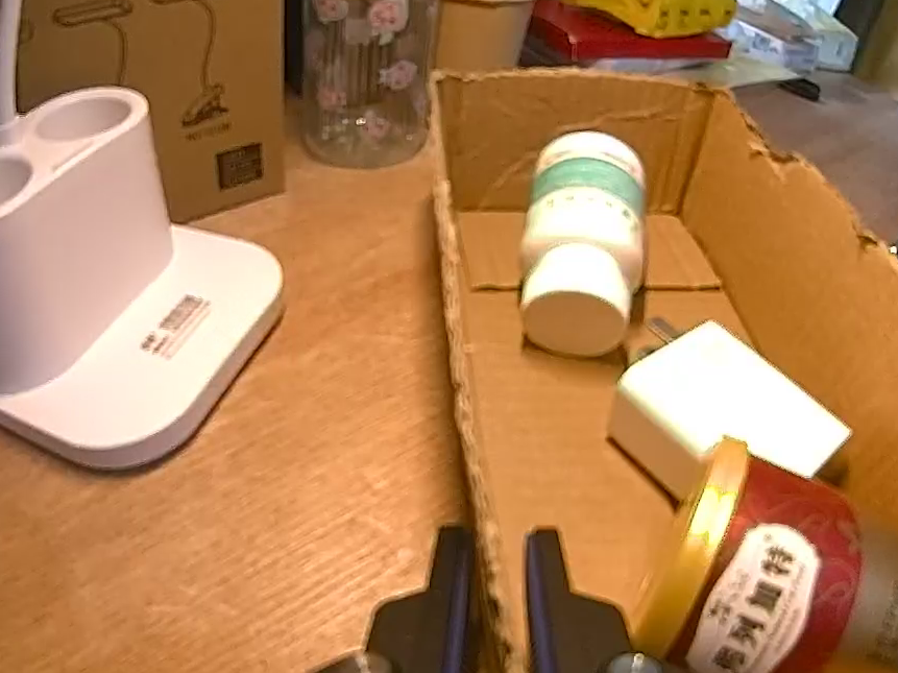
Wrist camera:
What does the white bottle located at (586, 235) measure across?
~3.9 cm
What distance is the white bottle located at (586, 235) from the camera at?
~19.4 cm
